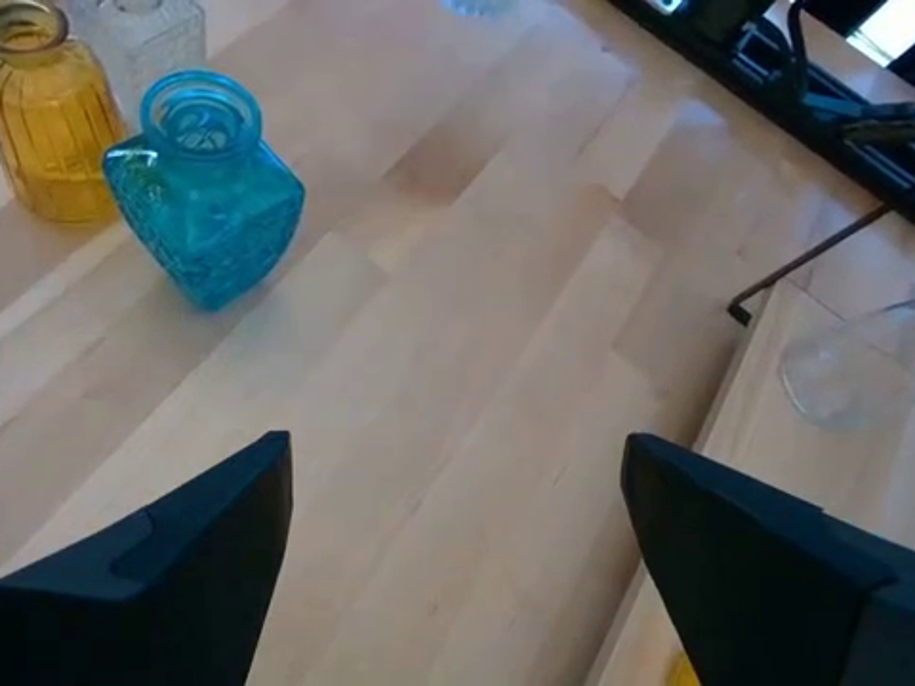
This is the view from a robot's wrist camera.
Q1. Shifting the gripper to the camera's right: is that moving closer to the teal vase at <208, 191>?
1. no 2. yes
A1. 1.

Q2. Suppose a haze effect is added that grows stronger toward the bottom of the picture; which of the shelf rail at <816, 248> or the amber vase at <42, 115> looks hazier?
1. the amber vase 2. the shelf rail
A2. 2.

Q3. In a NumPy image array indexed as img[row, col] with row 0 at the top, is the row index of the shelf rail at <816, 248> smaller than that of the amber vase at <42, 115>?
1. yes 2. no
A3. 2.

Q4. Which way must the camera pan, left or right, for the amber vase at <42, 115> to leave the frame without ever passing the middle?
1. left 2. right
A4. 2.

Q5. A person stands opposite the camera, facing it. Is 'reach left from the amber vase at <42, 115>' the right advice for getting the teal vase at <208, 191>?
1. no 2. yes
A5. 2.

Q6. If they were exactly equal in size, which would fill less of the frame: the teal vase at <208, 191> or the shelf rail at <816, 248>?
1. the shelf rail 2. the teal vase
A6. 1.

